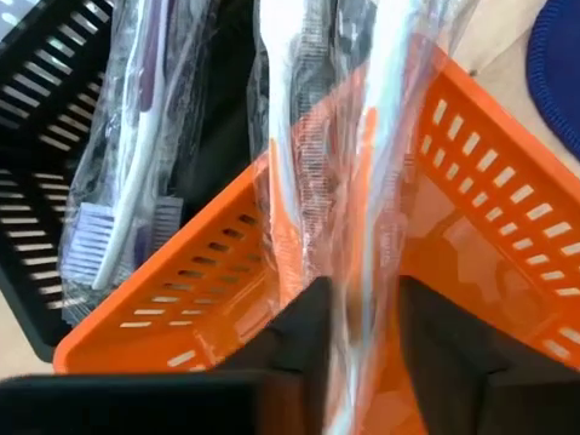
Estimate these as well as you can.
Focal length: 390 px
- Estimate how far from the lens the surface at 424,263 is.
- 151 mm
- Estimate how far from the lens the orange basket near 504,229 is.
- 131 mm
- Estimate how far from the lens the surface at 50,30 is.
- 160 mm
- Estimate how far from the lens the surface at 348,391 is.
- 104 mm
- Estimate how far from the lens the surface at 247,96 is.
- 180 mm
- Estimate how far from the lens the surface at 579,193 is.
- 89 mm
